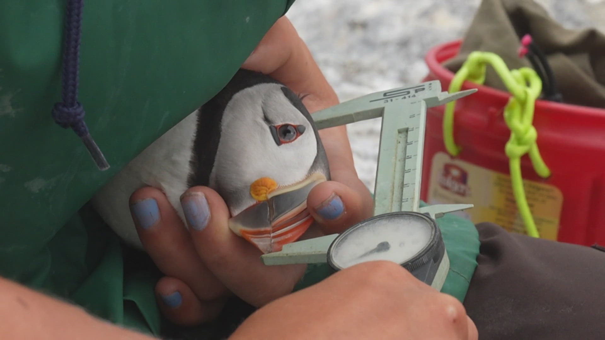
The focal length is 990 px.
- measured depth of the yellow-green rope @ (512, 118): 78.4 cm
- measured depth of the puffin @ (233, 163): 52.2 cm
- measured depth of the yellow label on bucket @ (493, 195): 84.0 cm
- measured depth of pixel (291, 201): 52.4 cm
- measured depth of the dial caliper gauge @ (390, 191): 53.2 cm
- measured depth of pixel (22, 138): 44.9 cm
